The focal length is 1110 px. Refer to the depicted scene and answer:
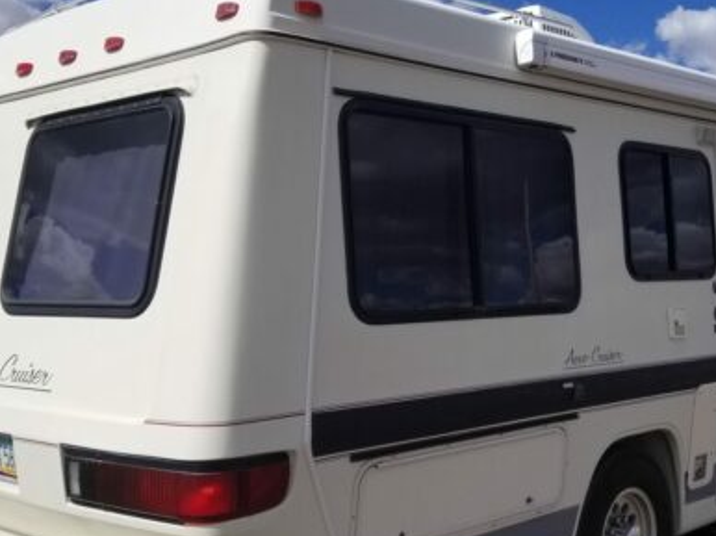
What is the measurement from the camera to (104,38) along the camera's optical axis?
13.5 feet

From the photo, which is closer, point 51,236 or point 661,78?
point 51,236

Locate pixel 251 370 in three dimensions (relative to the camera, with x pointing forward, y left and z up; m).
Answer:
(3.37, 0.32, -0.31)

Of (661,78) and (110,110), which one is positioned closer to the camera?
(110,110)

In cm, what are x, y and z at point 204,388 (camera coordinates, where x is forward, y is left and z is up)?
(335, 45, -36)

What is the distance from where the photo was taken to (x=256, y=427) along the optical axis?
3.38m

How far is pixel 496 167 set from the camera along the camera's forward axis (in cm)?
430

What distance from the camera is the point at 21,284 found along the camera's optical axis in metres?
4.27

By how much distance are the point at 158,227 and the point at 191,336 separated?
1.50 ft

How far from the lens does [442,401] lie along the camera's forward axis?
3.93 metres

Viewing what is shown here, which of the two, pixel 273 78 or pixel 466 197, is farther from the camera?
pixel 466 197

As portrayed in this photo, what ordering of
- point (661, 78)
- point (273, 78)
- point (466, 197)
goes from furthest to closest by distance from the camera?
point (661, 78), point (466, 197), point (273, 78)

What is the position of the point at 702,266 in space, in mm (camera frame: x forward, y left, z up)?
(5294, -1662, 10)

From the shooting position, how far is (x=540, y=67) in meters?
4.41

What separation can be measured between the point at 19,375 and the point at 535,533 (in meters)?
2.04

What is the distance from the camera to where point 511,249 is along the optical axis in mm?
4330

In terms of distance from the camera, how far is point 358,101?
379 centimetres

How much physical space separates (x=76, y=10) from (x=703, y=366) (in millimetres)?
3189

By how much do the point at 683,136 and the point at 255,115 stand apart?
2.60 metres

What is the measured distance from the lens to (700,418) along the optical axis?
520 cm

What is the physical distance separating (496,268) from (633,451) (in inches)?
50.2

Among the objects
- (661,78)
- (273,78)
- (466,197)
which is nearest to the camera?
(273,78)

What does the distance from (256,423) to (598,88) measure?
2298mm
